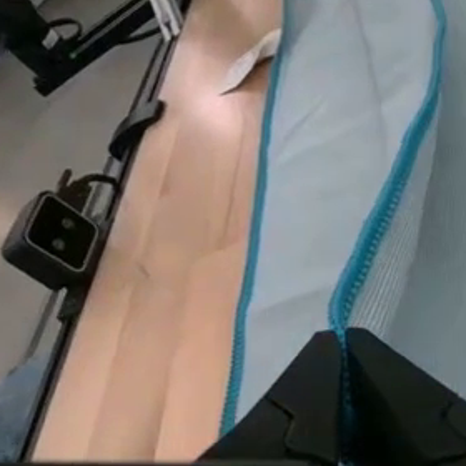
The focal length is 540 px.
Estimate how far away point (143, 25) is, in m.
0.663
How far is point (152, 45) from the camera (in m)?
0.610
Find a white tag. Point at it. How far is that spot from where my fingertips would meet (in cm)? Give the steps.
Where the fingertips would meet: pixel (339, 351), depth ≈ 10.9 cm
White tag: pixel (263, 49), depth ≈ 40.0 cm
Forward = object depth - fingertip depth = 40.0 - 10.9 = 29.1 cm
Right of the fingertips ≈ -2.8 cm
Down from the fingertips ≈ -17.4 cm
Straight-line distance = √(forward² + right² + down²) = √(29.1² + (-2.8)² + (-17.4)²) = 34.0 cm
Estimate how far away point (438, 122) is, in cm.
24.4
